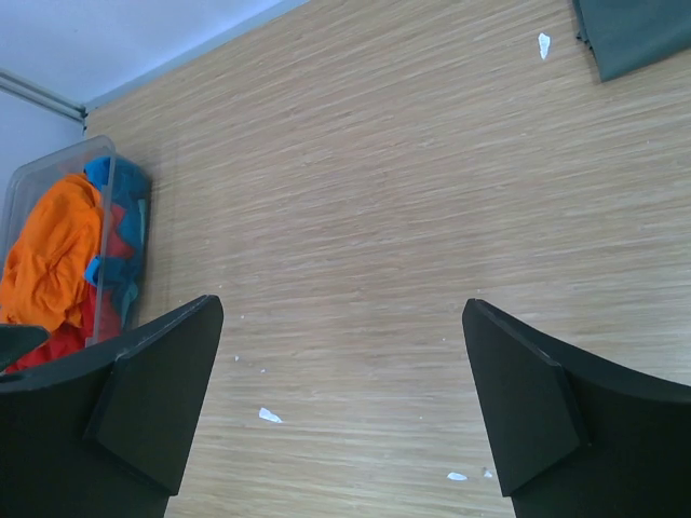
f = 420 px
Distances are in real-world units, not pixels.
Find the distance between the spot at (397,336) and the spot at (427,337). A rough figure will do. They're about 0.03 m apart.
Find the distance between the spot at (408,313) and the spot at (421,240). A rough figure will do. They're about 0.08 m apart.
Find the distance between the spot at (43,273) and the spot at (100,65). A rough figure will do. They're about 0.40 m apart.
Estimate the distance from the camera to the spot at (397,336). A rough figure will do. The depth is 0.45 m.
